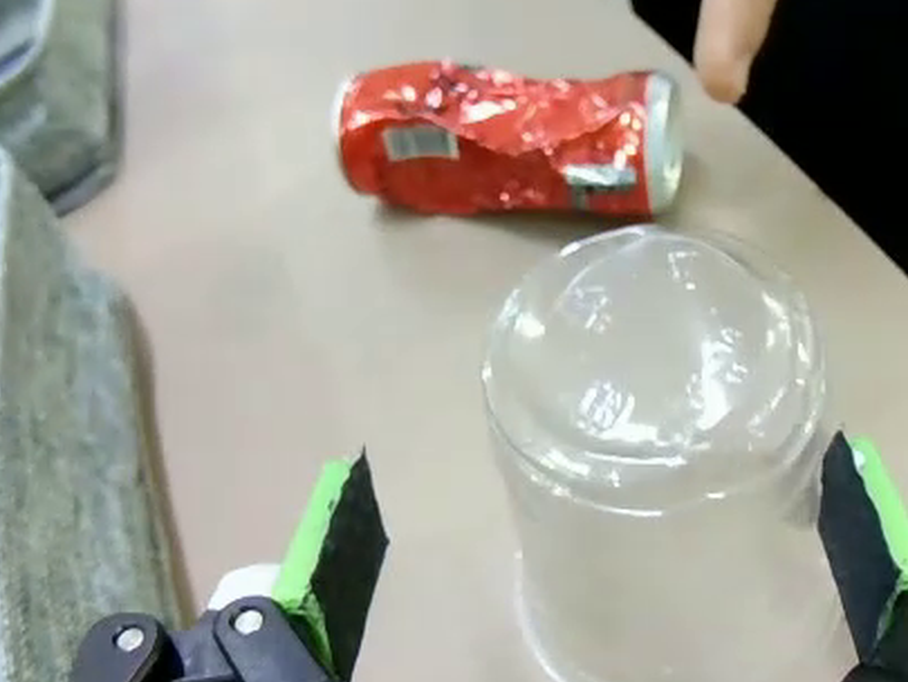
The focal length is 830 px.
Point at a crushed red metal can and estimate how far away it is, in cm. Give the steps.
Position in the image: (503, 140)
Opposite edges: (336, 134), (683, 148)
Size in the image = √((683 − 336)² + (148 − 134)²) = 347 px
Real size ≈ 12.7 cm
Depth = focal length × real size / size in the image = 830 × 12.7 / 347 = 30.4 cm
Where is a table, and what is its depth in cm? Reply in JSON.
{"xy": [357, 324], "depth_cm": 28.9}
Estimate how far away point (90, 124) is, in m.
0.377
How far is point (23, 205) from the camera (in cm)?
25.0
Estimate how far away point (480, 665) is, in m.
0.199
